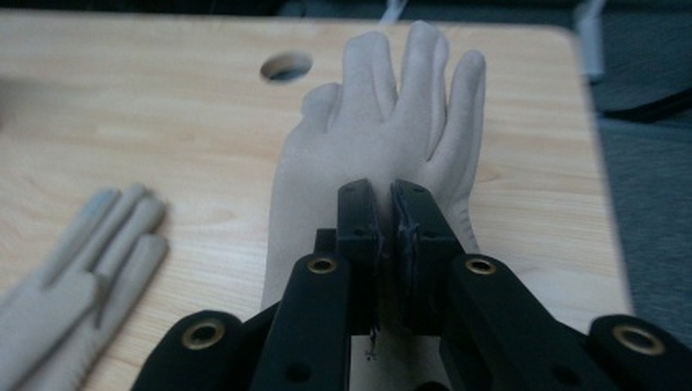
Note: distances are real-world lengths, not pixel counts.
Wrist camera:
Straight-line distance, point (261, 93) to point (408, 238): 26.6 cm.
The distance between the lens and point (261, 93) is 31.3 cm.
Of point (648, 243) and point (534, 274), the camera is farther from point (648, 243).
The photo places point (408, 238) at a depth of 8.3 cm.
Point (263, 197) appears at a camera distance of 24.1 cm.
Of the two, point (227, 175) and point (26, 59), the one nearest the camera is point (227, 175).
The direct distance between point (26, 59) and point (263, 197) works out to 37.3 cm.
